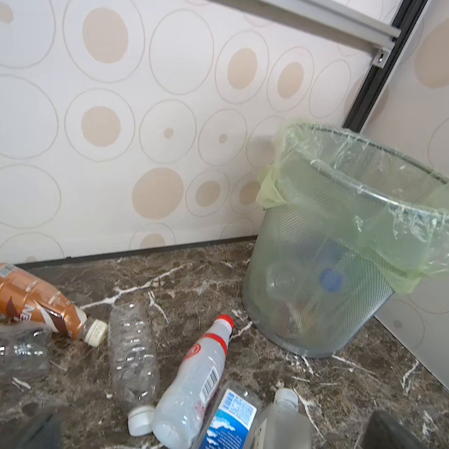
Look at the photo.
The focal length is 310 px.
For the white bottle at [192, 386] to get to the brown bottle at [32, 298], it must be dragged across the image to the left.
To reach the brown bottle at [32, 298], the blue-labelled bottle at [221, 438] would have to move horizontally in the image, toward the left.
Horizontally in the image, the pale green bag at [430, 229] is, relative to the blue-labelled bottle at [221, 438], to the right.
